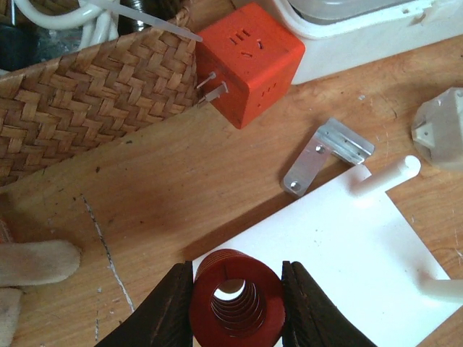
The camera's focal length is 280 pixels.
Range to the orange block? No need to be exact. Around 19 centimeters.
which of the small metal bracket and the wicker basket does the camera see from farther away The small metal bracket is more distant.
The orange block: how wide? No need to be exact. I'd estimate 7 centimeters.
